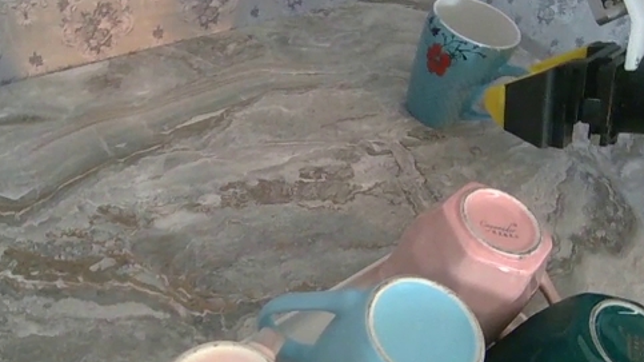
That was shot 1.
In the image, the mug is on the right.
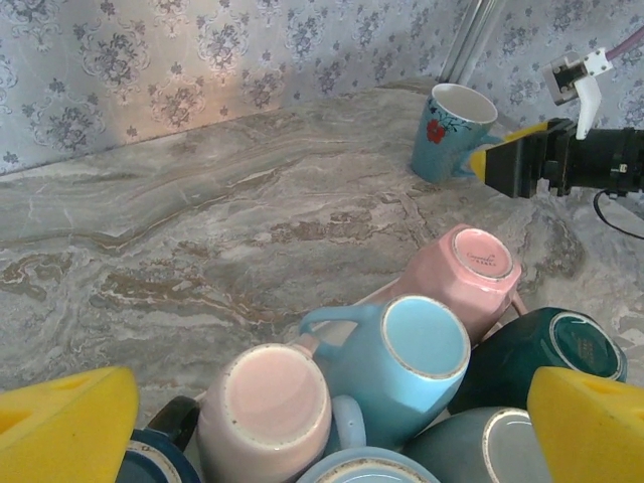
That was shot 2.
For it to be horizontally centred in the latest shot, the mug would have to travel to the left.
